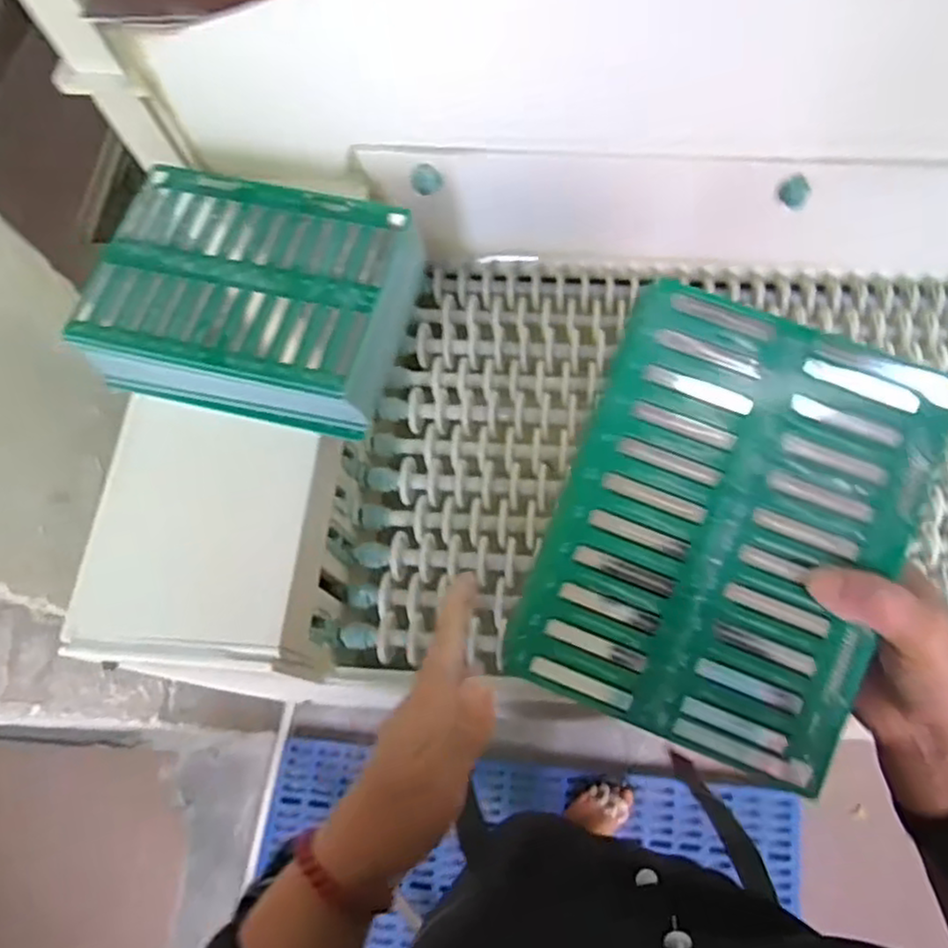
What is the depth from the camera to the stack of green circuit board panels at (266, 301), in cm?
52.4
